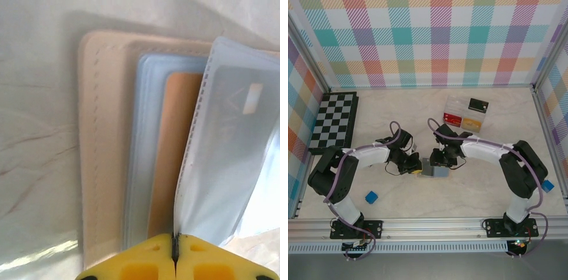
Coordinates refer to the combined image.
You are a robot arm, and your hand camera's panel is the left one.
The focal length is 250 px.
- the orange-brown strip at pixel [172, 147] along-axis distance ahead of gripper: 0.5cm.
